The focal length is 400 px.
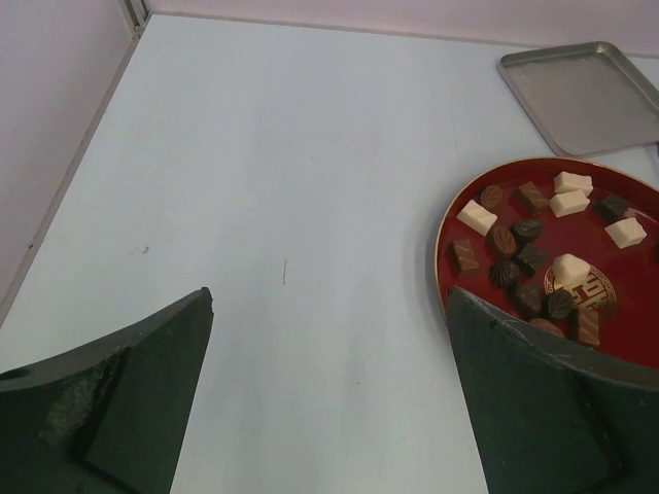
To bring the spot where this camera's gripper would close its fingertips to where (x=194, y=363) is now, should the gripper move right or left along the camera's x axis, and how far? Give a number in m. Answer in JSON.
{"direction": "left", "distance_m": 0.043}

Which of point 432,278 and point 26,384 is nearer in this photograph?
point 26,384

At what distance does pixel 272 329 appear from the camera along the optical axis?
1.199 feet

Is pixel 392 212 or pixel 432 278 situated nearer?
pixel 432 278

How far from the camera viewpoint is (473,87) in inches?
20.94

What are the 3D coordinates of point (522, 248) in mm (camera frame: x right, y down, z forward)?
(189, -2, 399)

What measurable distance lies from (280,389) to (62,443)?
28.7cm

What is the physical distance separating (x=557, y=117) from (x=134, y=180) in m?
0.518

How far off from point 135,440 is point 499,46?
25.97 inches

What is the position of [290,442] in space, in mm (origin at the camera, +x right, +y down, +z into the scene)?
(-34, 155, 323)

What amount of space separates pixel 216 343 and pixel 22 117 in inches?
12.45

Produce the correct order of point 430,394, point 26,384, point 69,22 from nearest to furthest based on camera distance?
point 26,384 < point 430,394 < point 69,22

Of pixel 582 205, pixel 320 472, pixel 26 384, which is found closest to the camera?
pixel 26 384

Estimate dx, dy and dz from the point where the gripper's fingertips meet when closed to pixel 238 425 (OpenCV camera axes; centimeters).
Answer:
(-7.6, 12.6, 17.8)

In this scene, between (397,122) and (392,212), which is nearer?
(392,212)

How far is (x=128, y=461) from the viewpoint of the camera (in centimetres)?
8.9

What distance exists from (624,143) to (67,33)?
68.6 cm

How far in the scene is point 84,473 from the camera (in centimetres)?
7.5

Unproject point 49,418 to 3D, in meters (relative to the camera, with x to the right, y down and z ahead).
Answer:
(-0.046, 0.027, 0.065)

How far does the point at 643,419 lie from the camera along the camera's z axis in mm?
56

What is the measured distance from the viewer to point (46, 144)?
44.7 cm

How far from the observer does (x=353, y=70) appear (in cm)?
53.8

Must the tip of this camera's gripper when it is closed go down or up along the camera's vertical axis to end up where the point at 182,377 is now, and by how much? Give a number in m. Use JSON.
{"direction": "down", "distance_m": 0.020}

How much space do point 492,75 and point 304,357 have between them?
1.491 feet

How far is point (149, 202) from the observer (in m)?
0.425

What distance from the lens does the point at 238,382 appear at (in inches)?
13.50

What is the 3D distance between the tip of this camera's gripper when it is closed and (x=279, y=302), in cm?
23.6
